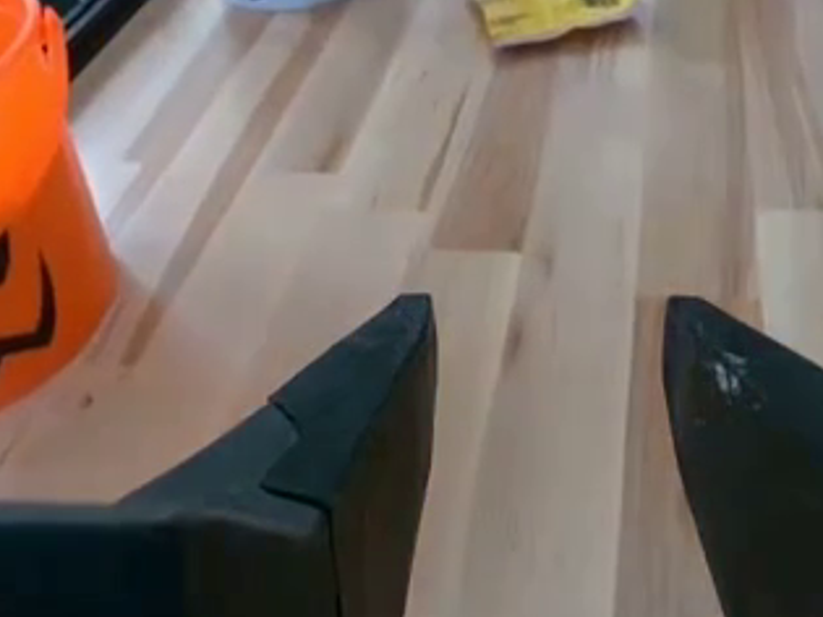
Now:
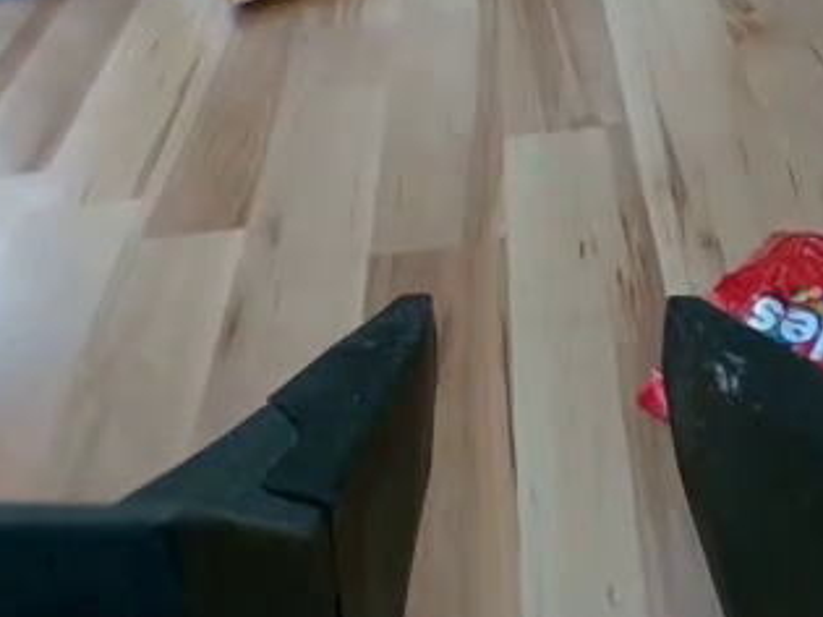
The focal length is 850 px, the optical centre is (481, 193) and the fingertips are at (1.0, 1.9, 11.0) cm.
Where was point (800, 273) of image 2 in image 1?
out of view
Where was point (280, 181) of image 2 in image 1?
[551, 216]
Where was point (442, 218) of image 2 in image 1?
[700, 274]
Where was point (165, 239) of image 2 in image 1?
[450, 251]
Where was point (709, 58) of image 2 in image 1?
out of view
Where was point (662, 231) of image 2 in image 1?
out of view
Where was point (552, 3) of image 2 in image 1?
[795, 87]
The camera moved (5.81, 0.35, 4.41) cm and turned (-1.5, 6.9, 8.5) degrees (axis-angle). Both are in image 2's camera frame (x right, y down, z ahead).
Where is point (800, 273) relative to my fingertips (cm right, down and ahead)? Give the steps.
Match in image 1: out of view, so can't triangulate
Depth: about 22.4 cm
Right of the camera = (x - centre x) * depth / focal length = (800 - 481) * 22.4 / 850 = 8.4 cm
Down from the camera = (y - centre y) * depth / focal length = (273 - 193) * 22.4 / 850 = 2.1 cm
Offset = (right, down, depth) - fingertips = (8.4, 2.1, 22.4) - (1.0, 1.9, 11.0) = (7.4, 0.2, 11.4) cm
Between the fingers? no
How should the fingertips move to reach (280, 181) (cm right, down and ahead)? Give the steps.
Match in image 1: (551, 216)
Lens distortion: small
With the camera's turn undone = (551, 216) rotated by (1.5, -6.9, -8.5) degrees = (450, 191)
Disparity in x = 450 - 280 = 170 px
Pixels from centre = 450 - 481 = -31 px
Depth = (focal length * move right - pixels from centre * move ahead) / disparity = (850 * 5.81 - (-31) * 4.41) / 170 = (4938.5 - (-136.71)) / 170 = 5075.21 / 170 = 29.9 cm
Right of the camera = (x - centre x) * depth / focal length = (280 - 481) * 29.9 / 850 = -7.1 cm
Down from the camera = (y - centre y) * depth / focal length = (181 - 193) * 29.9 / 850 = -0.4 cm
Offset = (right, down, depth) - fingertips = (-7.1, -0.4, 29.9) - (1.0, 1.9, 11.0) = (-8.1, -2.3, 18.9) cm
Between the fingers? no
